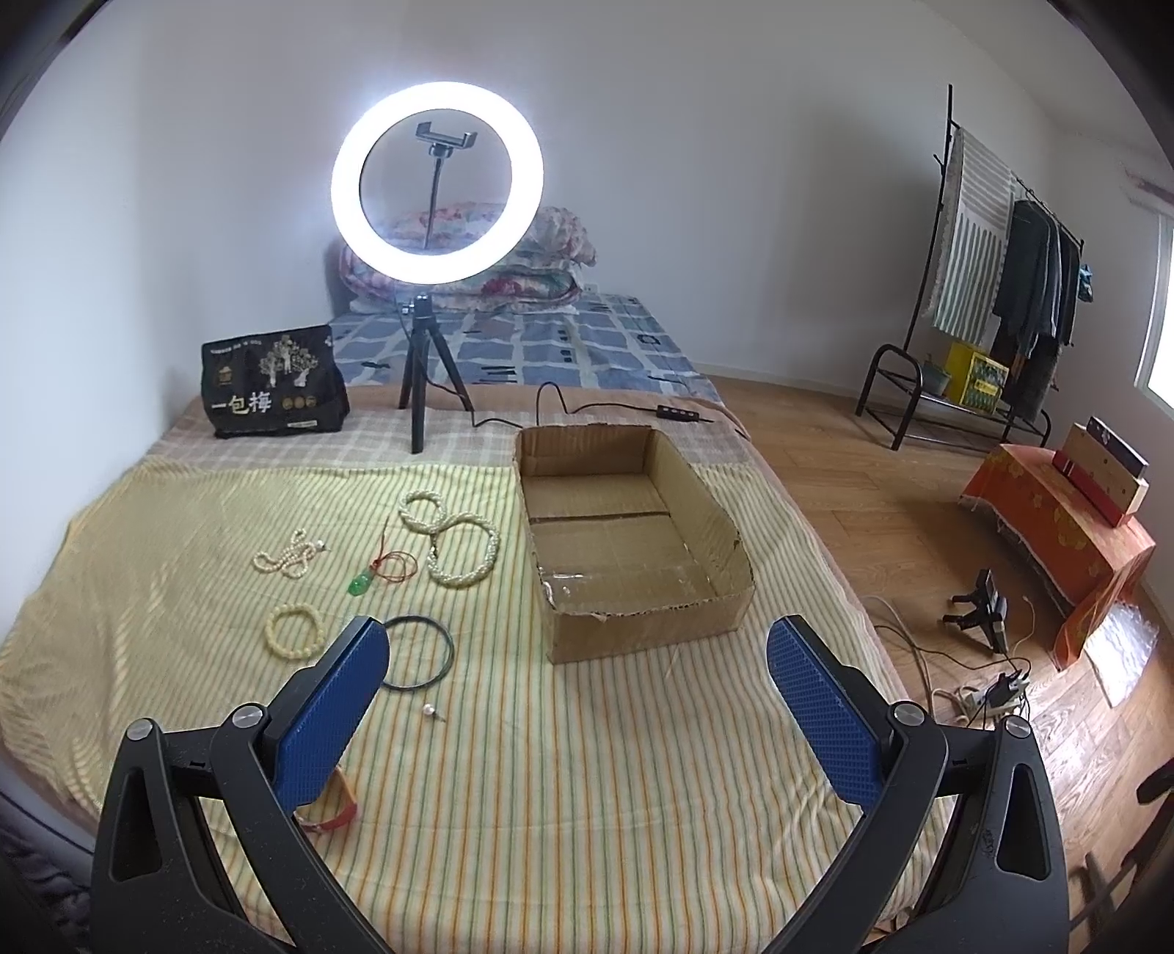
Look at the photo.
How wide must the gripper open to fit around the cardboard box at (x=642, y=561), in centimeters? ~18.4 cm
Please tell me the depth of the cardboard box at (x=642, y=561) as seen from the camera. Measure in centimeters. ~41.9 cm
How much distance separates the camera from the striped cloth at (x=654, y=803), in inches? ~9.3 in
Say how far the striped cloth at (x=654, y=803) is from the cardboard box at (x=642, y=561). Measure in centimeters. ~22.6 cm
